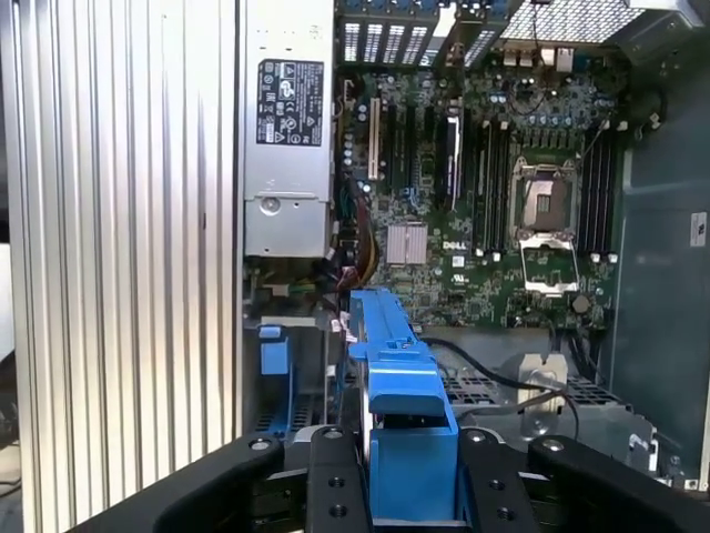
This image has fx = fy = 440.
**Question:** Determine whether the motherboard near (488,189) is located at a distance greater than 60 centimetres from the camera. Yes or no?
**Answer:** No.

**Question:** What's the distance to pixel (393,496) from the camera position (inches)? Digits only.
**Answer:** 4.1

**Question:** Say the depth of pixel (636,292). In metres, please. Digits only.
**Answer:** 0.478

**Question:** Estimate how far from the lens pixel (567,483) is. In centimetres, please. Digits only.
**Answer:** 10.4

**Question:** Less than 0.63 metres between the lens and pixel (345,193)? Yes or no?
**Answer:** Yes.

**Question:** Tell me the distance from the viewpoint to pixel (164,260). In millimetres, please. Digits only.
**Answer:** 526

